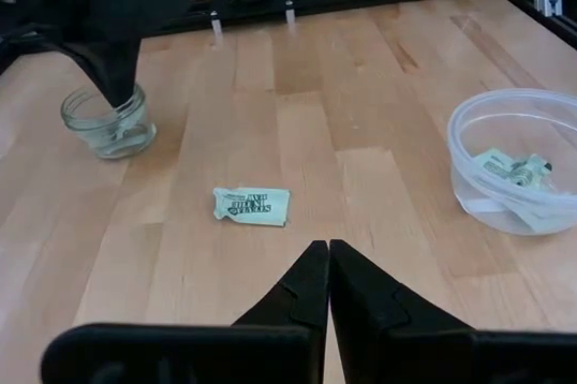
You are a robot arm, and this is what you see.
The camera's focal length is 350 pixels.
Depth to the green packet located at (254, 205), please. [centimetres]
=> about 26.6 cm
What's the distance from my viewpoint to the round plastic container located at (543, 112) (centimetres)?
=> about 24.2 cm
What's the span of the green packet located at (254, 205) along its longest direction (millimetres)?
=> about 54 mm
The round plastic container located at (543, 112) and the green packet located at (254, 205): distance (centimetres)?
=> about 21.7 cm
